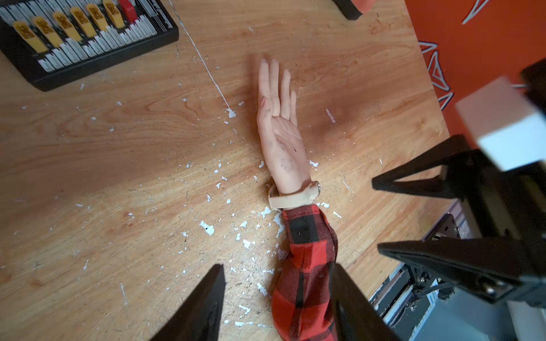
1. How distant is the plaid sleeve from the gripper fingertips?
about 15.9 cm
2. How distant is the small cream-beige wristwatch from the gripper fingertips?
about 14.7 cm
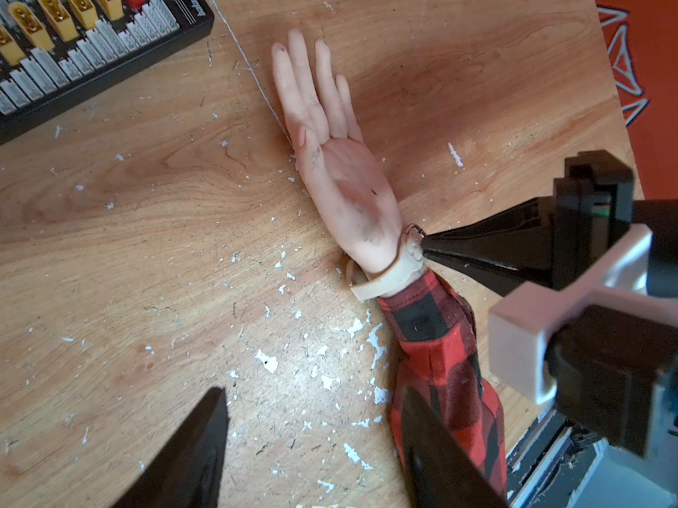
3. How distant is the plaid sleeve from the gripper fingertips?
about 17.3 cm
4. How distant is the black connector board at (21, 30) from the gripper fingertips?
about 21.8 cm
